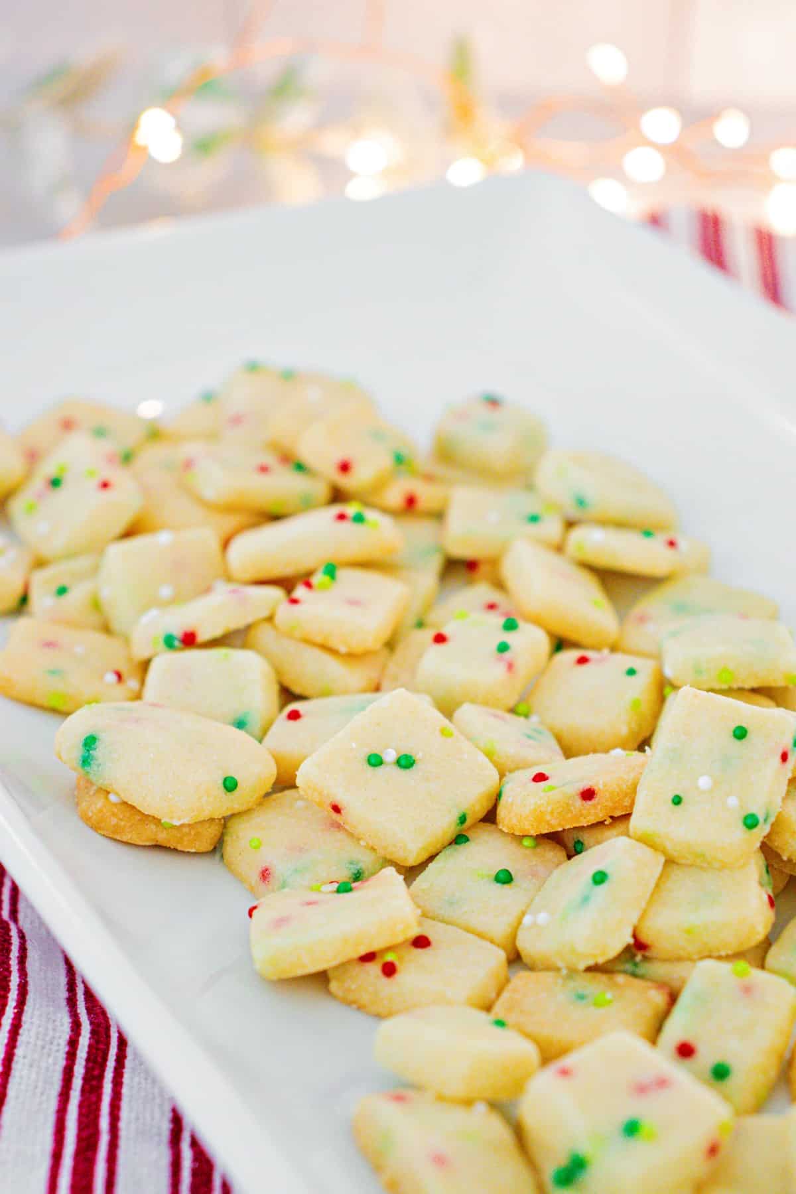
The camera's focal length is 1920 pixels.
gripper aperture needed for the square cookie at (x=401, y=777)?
1.6 centimetres.

